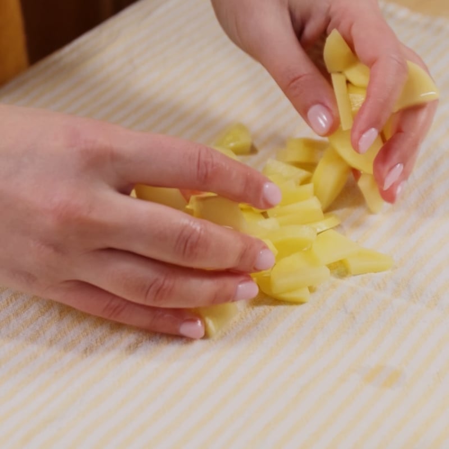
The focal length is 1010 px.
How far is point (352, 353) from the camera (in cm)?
39.0
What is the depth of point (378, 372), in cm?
38.3
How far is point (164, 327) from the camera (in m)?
0.392
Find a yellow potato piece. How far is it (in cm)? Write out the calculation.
Position in the image: (330, 177)
Edge pixels: (321, 219), (335, 151)
Span in the image = √((335 − 321)² + (219 − 151)²) = 69 px
True span ≈ 3.0 cm
Depth = focal length × true span ÷ span in the image = 1010 × 3.0 ÷ 69 = 43.9 cm
